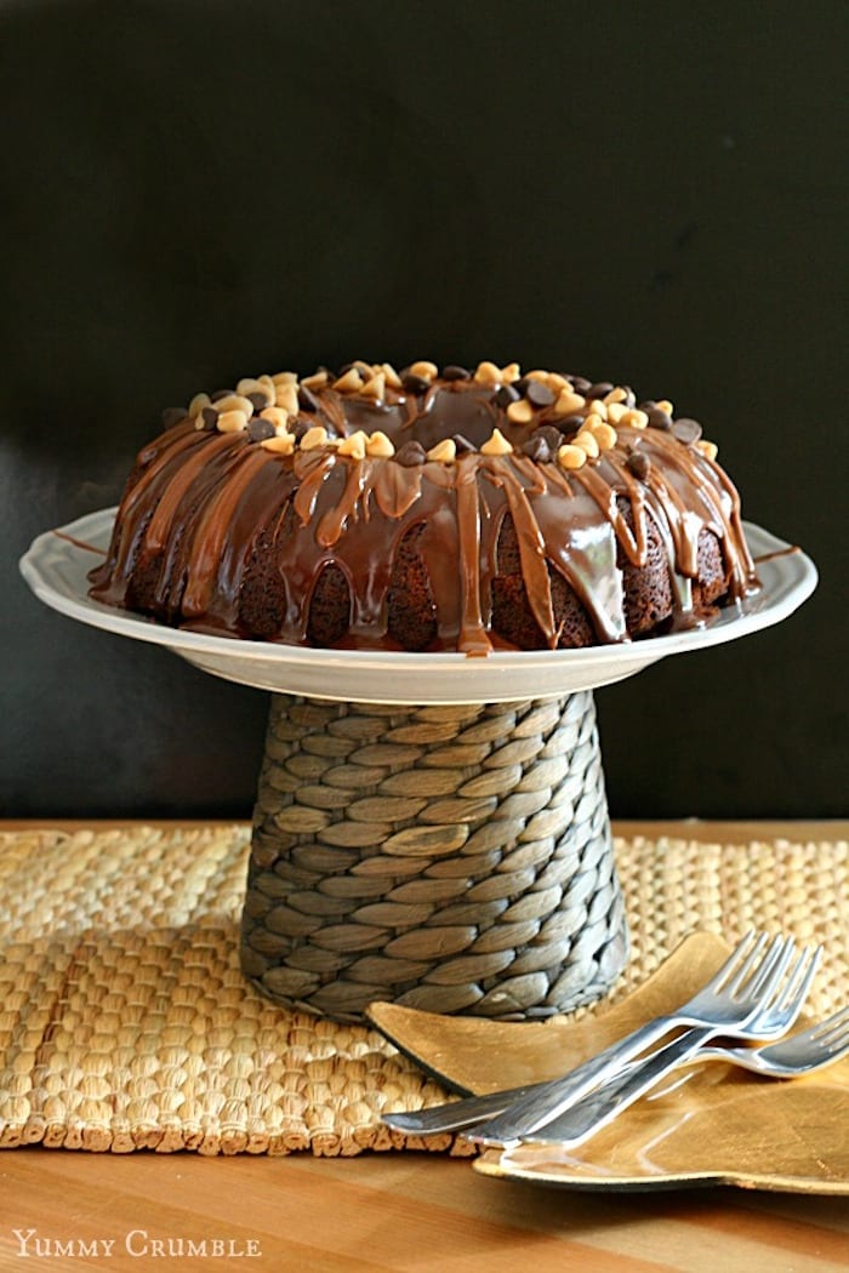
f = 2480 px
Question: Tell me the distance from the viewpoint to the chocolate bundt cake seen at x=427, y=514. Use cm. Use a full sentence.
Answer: The camera is separated from the chocolate bundt cake seen at x=427, y=514 by 92.1 centimetres.

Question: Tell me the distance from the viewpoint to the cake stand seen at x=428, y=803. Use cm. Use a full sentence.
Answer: The camera is separated from the cake stand seen at x=428, y=803 by 98.0 centimetres.

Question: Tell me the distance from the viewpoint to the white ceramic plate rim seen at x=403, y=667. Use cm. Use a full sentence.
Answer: The camera is separated from the white ceramic plate rim seen at x=403, y=667 by 89.0 centimetres.

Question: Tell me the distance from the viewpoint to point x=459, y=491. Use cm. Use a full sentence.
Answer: The camera is separated from point x=459, y=491 by 92.6 centimetres.

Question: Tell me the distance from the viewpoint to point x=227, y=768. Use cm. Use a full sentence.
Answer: The camera is separated from point x=227, y=768 by 125.6 centimetres.

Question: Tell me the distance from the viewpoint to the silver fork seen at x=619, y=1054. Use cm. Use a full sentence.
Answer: The camera is separated from the silver fork seen at x=619, y=1054 by 89.7 centimetres.

